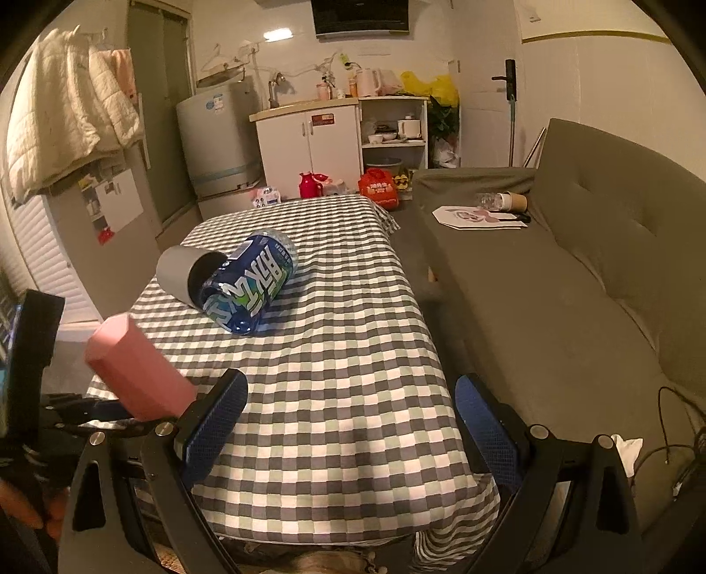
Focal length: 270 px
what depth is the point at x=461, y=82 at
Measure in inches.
57.5 in
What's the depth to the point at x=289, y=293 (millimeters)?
308 mm
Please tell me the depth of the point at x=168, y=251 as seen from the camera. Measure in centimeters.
29.1 cm
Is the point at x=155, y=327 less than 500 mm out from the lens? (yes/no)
Yes
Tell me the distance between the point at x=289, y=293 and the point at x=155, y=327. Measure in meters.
0.187 m
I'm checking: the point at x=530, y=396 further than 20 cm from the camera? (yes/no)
Yes
